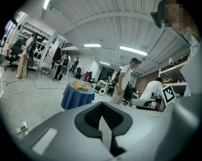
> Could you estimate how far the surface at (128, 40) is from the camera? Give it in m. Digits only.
1.519
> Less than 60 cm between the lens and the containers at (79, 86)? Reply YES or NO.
NO
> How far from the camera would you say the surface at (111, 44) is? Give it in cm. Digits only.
226.4
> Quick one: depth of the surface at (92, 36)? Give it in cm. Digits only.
200.7
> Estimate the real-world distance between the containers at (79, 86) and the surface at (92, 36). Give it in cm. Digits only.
277.7
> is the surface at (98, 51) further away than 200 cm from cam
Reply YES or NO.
YES
